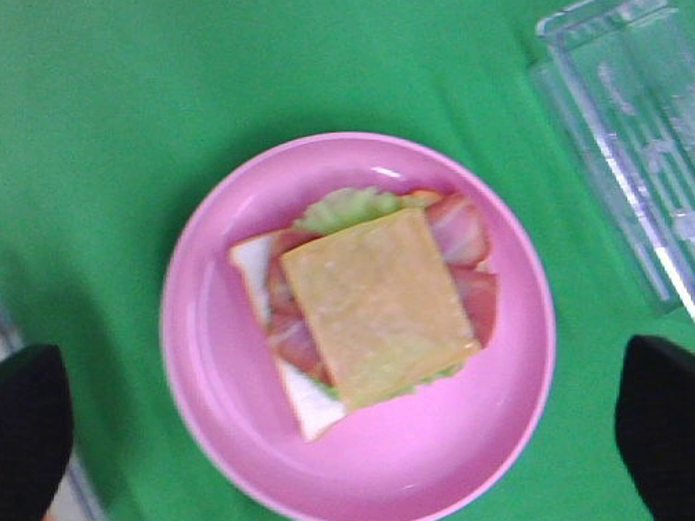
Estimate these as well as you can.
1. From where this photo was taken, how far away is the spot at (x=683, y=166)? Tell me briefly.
The camera sees the spot at (x=683, y=166) at a depth of 43.9 cm.
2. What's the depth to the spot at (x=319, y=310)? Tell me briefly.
The range from the camera to the spot at (x=319, y=310) is 35.5 cm.
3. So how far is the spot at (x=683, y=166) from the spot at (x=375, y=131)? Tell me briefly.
The straight-line distance between the spot at (x=683, y=166) and the spot at (x=375, y=131) is 20.3 cm.
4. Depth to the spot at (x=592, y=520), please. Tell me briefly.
Relative to the camera, the spot at (x=592, y=520) sits at a depth of 41.2 cm.
